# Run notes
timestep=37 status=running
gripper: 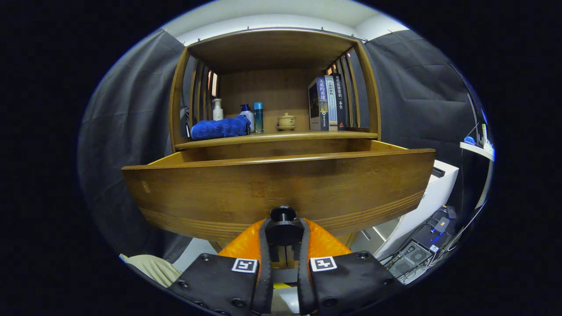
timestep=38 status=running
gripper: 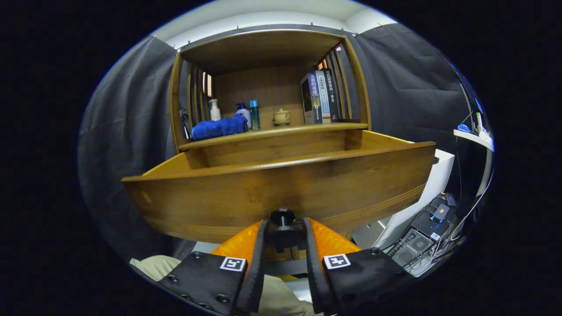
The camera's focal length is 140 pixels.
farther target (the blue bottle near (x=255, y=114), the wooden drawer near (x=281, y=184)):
blue bottle
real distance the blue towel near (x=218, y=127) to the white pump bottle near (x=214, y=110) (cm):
24.1
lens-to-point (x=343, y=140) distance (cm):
47.9
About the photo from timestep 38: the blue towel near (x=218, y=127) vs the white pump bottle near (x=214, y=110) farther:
white pump bottle
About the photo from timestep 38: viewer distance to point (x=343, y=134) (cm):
47.1
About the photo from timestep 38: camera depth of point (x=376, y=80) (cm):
85.8
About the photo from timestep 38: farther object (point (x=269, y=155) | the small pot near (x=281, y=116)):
small pot near (x=281, y=116)
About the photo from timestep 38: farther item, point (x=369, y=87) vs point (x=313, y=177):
point (x=369, y=87)
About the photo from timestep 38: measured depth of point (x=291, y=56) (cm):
47.3
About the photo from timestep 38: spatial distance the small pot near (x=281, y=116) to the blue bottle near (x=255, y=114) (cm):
11.8
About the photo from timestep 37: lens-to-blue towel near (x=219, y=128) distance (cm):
36.6
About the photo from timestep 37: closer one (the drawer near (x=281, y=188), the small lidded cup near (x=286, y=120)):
drawer
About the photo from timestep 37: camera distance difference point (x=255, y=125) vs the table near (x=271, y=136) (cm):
28.0
